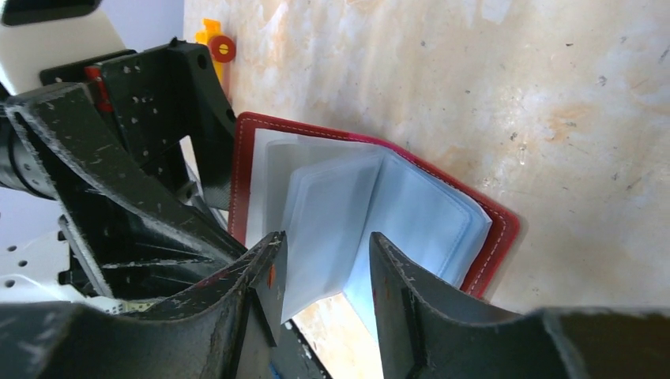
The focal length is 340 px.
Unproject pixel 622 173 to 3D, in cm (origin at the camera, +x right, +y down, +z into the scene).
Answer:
(8.8, -0.6, 10.4)

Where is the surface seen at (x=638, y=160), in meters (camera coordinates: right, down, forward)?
(0.090, -0.009, 0.100)

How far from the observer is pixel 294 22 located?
0.852ft

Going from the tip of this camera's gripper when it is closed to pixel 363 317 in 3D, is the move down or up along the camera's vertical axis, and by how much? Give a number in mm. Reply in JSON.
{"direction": "down", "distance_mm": 54}

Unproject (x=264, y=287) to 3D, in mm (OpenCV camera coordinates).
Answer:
(-20, 26, 94)

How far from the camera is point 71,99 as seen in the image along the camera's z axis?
4.74 inches

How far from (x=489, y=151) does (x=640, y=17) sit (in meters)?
0.059

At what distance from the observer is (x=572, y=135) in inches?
4.49

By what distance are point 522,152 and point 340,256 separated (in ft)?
0.345

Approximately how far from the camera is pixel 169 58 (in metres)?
0.177

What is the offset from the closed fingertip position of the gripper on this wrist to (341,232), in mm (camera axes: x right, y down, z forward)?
(7, 1, 31)

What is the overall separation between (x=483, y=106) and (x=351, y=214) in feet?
0.264

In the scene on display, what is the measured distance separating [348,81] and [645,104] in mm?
144

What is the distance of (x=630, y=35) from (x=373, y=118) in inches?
4.50

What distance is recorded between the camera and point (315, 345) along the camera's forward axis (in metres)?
0.264

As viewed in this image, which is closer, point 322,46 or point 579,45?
point 579,45

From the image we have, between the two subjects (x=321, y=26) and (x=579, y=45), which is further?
(x=321, y=26)

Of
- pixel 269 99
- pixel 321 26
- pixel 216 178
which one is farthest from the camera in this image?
pixel 269 99

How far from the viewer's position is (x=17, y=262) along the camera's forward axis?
1.059 feet

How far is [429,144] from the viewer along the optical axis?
0.535ft

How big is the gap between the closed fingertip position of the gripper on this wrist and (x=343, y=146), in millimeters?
50

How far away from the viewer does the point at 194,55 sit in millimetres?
178

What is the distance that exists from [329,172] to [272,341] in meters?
0.073

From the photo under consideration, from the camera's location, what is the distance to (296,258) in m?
0.163

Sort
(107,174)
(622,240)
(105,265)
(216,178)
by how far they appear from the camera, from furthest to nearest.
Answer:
(216,178), (105,265), (107,174), (622,240)

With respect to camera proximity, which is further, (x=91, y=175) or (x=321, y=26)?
(x=321, y=26)

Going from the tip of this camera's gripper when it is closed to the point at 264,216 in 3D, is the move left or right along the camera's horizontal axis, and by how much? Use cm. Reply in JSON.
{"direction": "left", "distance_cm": 3.3}
